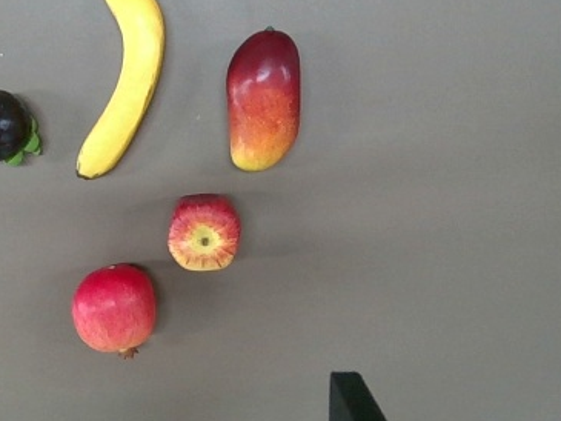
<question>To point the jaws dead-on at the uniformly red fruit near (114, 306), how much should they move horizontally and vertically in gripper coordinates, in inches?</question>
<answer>In gripper coordinates, pointing the fingers straight at the uniformly red fruit near (114, 306) calls for a shift of 2.4 inches to the left and 3.8 inches down.</answer>
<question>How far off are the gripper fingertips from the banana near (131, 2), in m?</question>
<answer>Approximately 0.399 metres.</answer>
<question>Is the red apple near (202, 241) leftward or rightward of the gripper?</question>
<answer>For the red apple near (202, 241), it's right.</answer>
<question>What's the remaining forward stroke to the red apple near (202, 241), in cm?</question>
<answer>The red apple near (202, 241) is 34.6 centimetres ahead.</answer>
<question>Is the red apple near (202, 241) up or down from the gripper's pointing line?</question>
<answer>In the gripper frame, the vertical direction toward the red apple near (202, 241) is down.</answer>
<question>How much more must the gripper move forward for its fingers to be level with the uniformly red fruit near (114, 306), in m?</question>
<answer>I'd say 0.354 metres.</answer>
